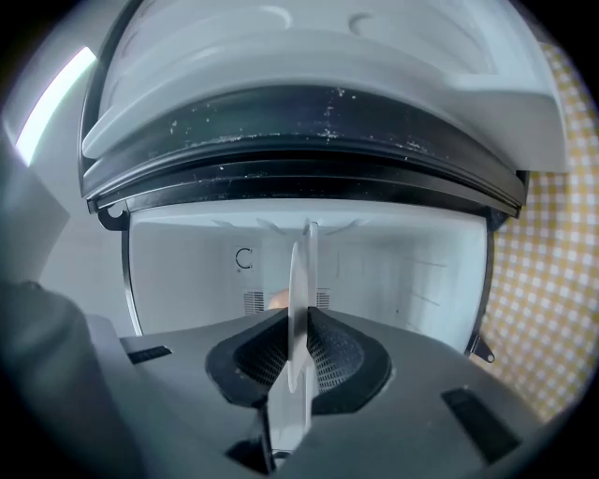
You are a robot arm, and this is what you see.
(1) Tell me how far into the scene the spot at pixel <238, 291> sits, measured from the camera.
Solution: ~30.1 cm
(2) For the log: distance between the spot at pixel <203, 206> and the spot at pixel <337, 238>?
Solution: ~26.4 cm
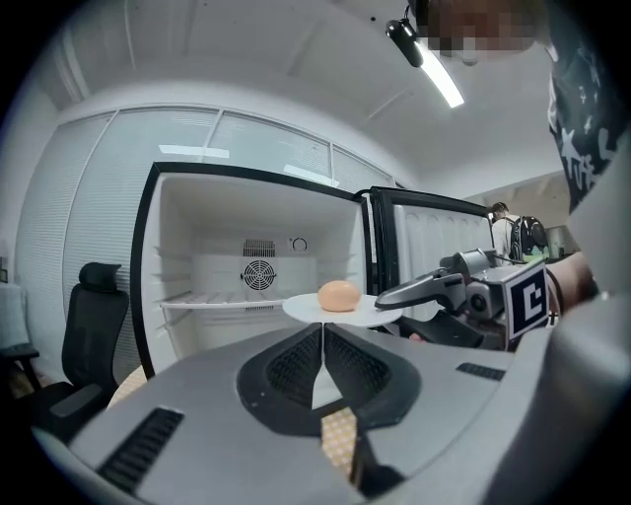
(3) Tell me how far into the scene the egg at <338, 295> sits, measured from the camera.
Solution: ~18.4 cm
(4) For the log: distance between the egg at <338, 295> and the spot at pixel <277, 155>?
Solution: ~129.7 cm
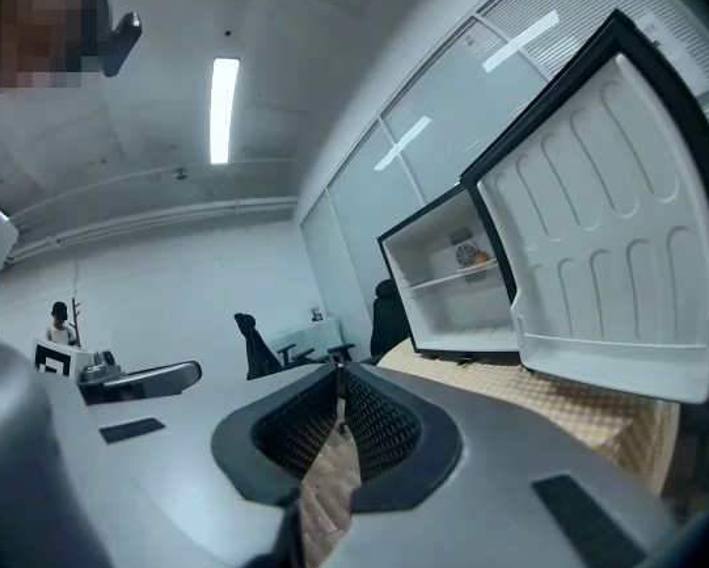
(5) Tell me how far into the scene the plate at <480, 256> sits, measured from the camera.
Solution: ~51.2 cm
(6) For the log: distance between the spot at pixel <169, 356> and the plate at <480, 256>?
Solution: ~340.7 cm
